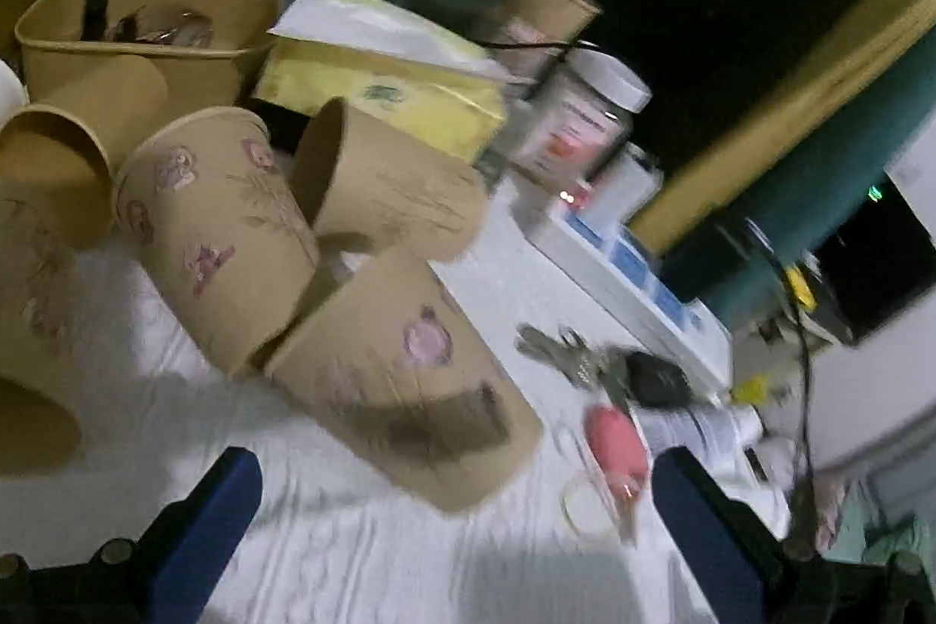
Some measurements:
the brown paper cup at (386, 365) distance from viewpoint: 15.0 cm.
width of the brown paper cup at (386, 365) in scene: 6.2 cm.
